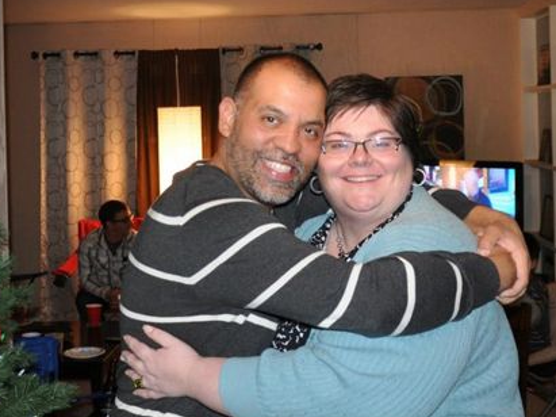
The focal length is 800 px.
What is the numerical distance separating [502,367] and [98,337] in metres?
3.51

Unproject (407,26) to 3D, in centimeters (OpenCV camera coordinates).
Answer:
(121, -170, 746)

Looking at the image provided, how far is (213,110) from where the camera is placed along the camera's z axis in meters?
7.48

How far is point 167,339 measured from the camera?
1.50m

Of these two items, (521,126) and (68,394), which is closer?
(68,394)

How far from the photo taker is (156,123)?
7.59 meters

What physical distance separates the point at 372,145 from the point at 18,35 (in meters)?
6.92

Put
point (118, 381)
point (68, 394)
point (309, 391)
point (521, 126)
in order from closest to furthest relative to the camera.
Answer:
point (309, 391)
point (118, 381)
point (68, 394)
point (521, 126)

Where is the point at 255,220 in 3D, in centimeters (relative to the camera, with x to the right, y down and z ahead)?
(-4, 2, 139)

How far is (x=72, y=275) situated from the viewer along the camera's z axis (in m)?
7.51

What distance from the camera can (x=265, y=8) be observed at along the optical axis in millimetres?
7028

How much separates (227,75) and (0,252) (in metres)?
4.97

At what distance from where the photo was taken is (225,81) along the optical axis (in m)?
7.48

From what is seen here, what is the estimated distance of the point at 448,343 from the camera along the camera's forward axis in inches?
52.6

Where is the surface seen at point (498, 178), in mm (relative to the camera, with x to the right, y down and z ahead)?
(1892, -261, 6829)

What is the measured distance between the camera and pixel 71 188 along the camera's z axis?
7648 mm

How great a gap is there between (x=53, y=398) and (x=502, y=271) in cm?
125

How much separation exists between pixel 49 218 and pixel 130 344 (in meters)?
6.46

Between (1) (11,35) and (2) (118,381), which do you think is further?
(1) (11,35)

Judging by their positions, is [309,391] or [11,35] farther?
[11,35]

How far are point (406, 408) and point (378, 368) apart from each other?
0.08 meters

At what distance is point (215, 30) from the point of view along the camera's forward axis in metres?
7.57

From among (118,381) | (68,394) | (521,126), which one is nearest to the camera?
(118,381)
